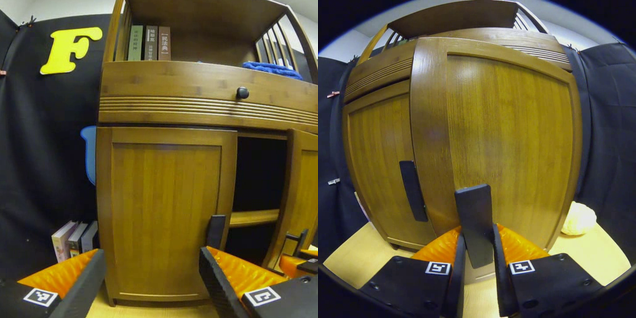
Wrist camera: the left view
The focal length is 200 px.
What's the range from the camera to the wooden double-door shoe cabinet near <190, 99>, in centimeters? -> Approximately 37.2 centimeters.
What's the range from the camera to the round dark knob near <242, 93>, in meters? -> I'd say 0.345 meters.
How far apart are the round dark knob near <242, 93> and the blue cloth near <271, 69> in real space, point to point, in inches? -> About 8.7 inches.
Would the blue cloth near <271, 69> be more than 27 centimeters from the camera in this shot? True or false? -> True.
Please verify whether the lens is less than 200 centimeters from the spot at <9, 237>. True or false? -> True.
